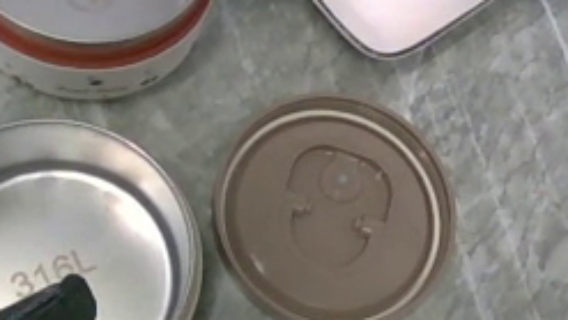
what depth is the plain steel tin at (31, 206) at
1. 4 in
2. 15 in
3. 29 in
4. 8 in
2.
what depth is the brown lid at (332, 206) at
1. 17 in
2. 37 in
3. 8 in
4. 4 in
1.
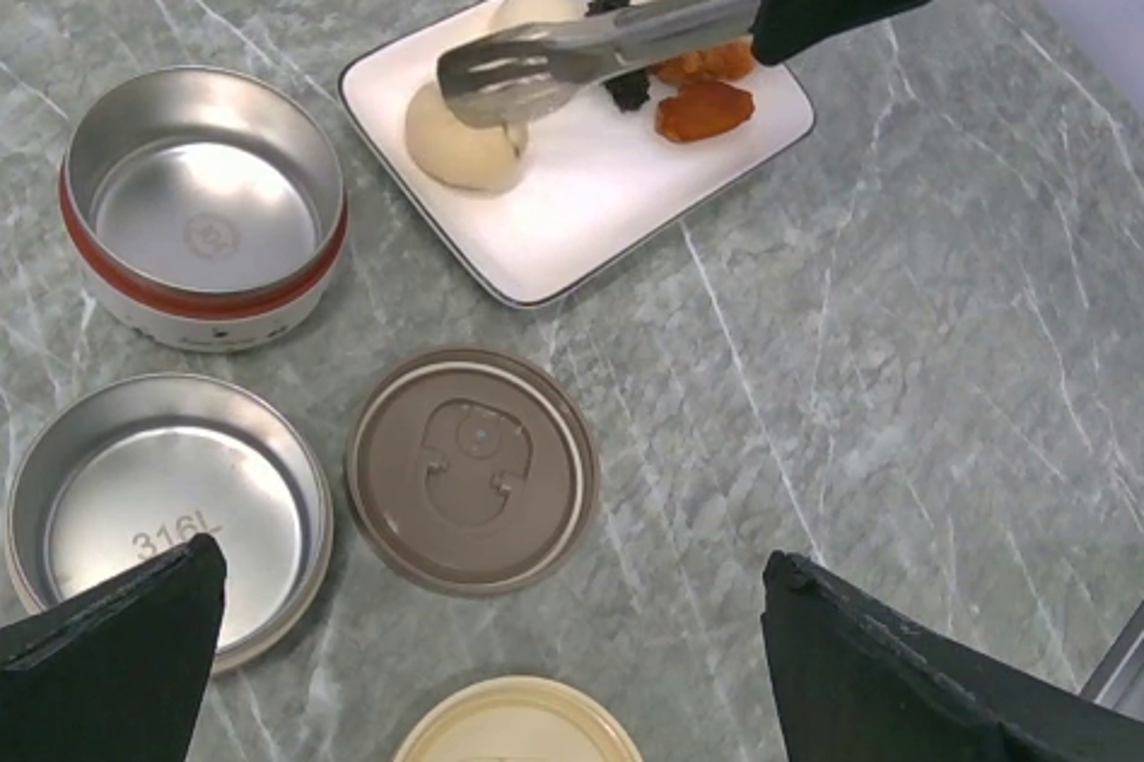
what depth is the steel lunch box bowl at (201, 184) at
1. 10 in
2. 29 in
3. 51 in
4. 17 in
4.
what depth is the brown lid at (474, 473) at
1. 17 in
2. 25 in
1.
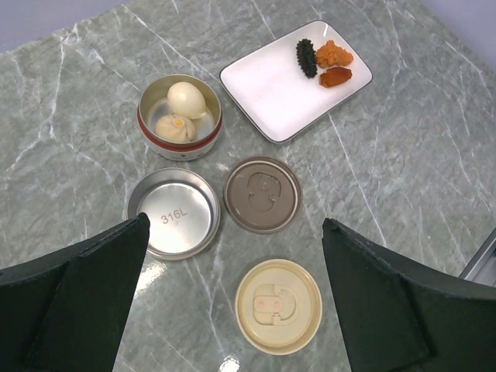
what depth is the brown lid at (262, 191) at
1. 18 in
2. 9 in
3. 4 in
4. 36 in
1.
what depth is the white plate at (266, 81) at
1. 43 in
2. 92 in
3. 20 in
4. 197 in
3.
